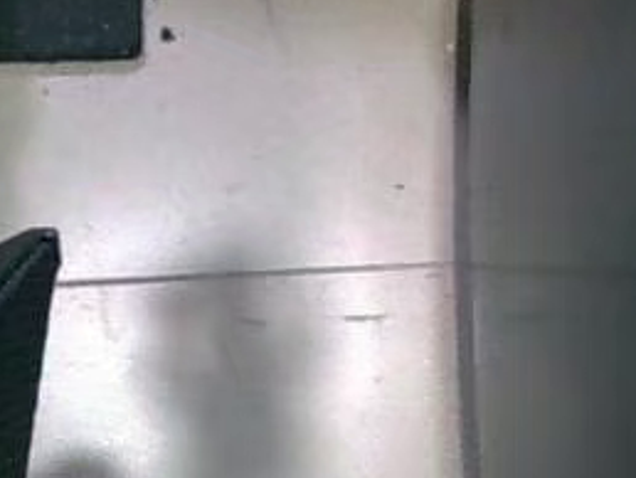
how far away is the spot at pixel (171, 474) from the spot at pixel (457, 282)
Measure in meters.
0.249 m
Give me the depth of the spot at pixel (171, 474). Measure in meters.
0.704 m
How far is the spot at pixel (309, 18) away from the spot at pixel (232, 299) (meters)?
0.223 m
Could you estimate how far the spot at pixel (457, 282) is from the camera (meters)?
0.759 m
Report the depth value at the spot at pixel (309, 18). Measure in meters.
0.760 m
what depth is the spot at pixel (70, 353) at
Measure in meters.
0.693 m
